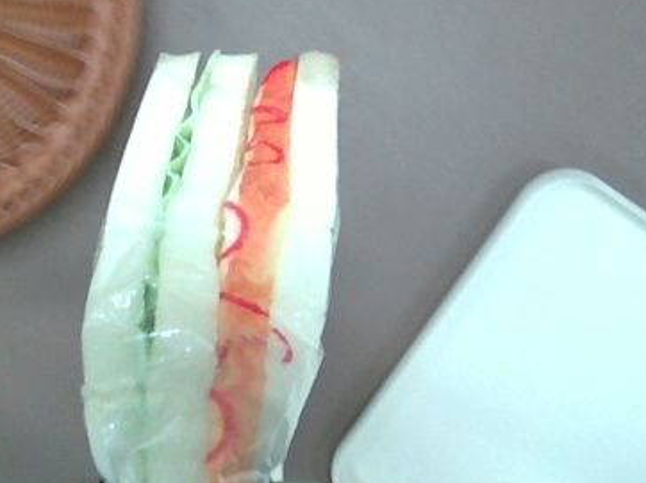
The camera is 44.1 centimeters above the tabletop.
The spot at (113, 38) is 5.4 centimeters above the tabletop.
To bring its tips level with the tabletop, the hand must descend 28.5 centimeters.
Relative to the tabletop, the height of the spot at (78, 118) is 4.9 centimeters.
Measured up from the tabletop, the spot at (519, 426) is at 0.0 centimeters.
